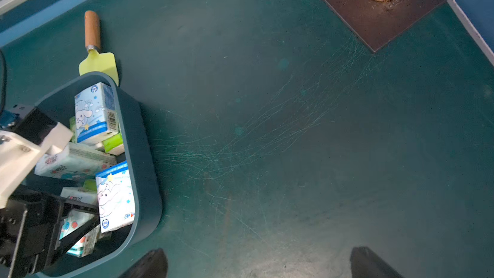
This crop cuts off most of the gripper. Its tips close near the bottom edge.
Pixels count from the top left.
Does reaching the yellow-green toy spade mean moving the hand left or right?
left
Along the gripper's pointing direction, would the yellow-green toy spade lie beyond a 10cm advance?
yes
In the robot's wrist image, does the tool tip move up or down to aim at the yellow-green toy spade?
The answer is up.
